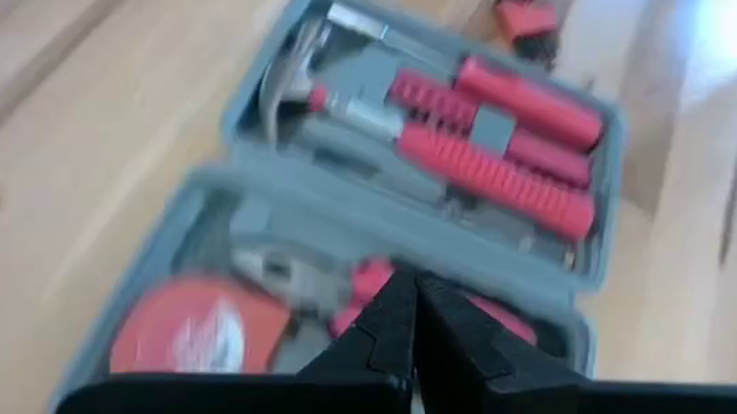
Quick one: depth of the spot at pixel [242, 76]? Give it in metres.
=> 0.248 metres.
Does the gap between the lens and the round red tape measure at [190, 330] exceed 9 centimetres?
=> Yes.
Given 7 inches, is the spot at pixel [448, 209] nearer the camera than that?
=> No.
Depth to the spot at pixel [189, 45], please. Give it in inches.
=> 9.8 inches.
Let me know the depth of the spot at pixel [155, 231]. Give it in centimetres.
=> 19.6 centimetres.
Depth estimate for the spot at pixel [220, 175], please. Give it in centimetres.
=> 20.7 centimetres.
